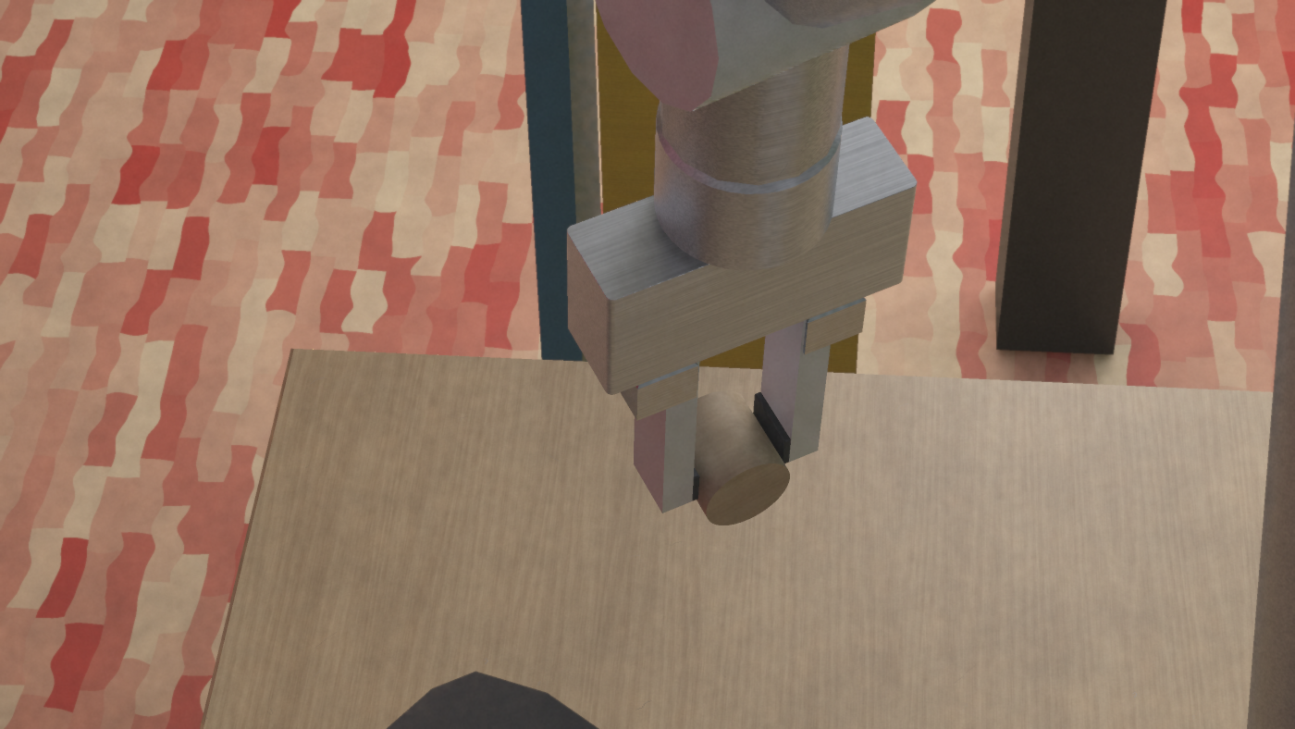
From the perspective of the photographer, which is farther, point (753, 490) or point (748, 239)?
point (753, 490)

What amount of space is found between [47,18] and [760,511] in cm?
203.3

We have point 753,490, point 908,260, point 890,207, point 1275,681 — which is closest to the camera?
point 1275,681

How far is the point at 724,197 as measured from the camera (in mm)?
779

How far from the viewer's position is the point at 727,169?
0.770 meters

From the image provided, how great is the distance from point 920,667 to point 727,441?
20.1cm

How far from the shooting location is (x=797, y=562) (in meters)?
1.115

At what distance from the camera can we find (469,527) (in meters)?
1.131

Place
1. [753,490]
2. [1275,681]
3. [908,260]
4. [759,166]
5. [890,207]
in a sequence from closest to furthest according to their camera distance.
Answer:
[1275,681]
[759,166]
[890,207]
[753,490]
[908,260]

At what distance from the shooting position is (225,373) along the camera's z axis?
2447 millimetres

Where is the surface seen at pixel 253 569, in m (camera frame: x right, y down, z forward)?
(-0.162, 0.084, 1.117)

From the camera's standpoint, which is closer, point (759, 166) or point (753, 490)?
point (759, 166)

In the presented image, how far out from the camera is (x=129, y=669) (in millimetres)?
2210

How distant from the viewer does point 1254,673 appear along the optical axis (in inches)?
25.59

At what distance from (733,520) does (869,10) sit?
11.23 inches

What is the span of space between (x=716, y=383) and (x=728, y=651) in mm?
150

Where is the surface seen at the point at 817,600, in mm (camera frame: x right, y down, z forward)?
(69, 96, 1101)

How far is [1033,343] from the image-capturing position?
244.0 centimetres

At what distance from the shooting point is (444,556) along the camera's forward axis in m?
1.120

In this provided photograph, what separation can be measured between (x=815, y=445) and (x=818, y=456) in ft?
0.744

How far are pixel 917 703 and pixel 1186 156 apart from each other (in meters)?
1.662

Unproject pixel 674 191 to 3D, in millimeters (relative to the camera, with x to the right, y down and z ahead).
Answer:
(8, -50, 791)

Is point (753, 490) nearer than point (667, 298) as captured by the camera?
No
